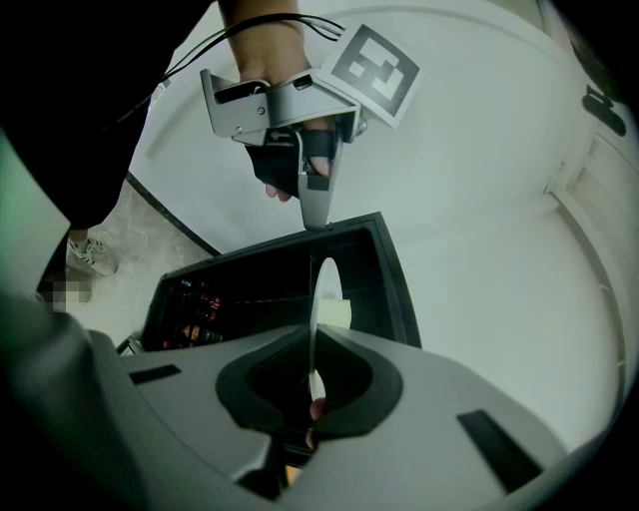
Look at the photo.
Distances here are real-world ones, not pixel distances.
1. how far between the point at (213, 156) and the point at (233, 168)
Looks like 106 mm.
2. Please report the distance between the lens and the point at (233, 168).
Approximately 557 mm.
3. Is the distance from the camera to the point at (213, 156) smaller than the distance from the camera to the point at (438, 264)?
yes
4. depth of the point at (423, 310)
Its depth is about 565 mm.
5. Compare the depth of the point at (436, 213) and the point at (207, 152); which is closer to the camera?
Pretty sure it's the point at (207, 152).
